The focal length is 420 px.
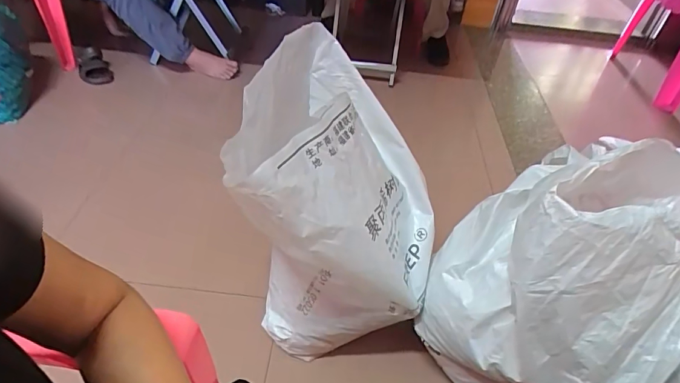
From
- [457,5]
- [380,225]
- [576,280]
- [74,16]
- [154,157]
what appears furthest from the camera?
[457,5]

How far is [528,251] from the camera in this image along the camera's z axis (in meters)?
0.592

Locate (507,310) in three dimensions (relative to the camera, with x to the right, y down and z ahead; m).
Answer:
(0.263, 0.187, 0.661)

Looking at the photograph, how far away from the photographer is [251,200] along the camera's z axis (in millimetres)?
554

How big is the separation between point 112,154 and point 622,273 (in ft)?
5.200

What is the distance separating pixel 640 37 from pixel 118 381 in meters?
2.864

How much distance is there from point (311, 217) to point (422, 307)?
1.109 ft

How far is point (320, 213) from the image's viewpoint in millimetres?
614

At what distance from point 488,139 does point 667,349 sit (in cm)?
116.6

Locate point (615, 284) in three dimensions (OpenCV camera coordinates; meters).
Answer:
(0.368, 0.124, 0.561)

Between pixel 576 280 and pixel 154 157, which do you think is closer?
pixel 576 280

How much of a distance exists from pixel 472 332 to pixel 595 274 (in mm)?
217

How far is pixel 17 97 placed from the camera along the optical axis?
135.7 cm

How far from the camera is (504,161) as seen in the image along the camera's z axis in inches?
63.93

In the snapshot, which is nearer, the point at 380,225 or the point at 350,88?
the point at 380,225

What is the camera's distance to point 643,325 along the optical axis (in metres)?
0.571

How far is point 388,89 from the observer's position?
5.778 feet

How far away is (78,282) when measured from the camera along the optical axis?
0.306 m

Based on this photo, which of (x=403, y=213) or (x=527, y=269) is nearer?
(x=527, y=269)

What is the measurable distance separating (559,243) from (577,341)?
151 mm

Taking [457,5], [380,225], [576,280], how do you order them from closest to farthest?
[576,280], [380,225], [457,5]

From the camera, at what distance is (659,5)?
6.873 feet

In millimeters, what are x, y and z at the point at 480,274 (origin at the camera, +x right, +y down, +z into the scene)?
(243, 144, 729)
